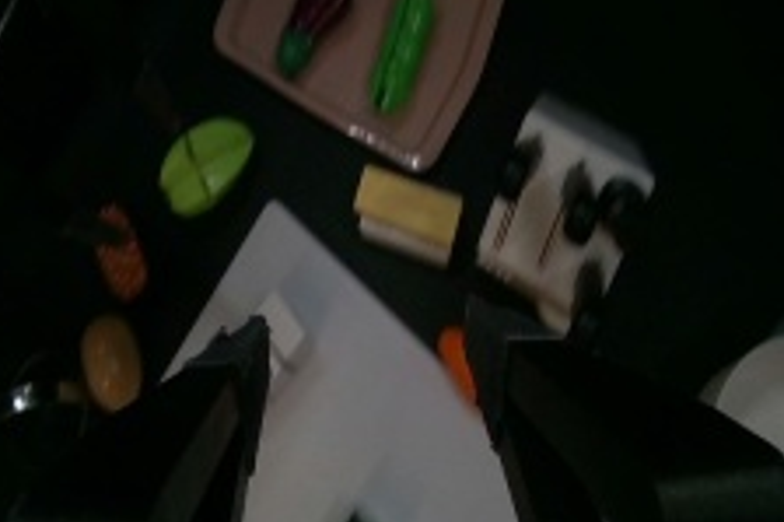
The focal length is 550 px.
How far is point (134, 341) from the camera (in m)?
0.444
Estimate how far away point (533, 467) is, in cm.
11.6
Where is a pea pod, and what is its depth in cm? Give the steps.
Location: (407, 36)
Edges: (387, 37), (424, 49)
Apparent size = sqrt((424 - 387)^2 + (49 - 37)^2) = 39 px
Physical size ≈ 3.0 cm
Depth = focal length * physical size / apparent size = 550 * 3.0 / 39 = 42.3 cm
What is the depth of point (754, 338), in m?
0.375
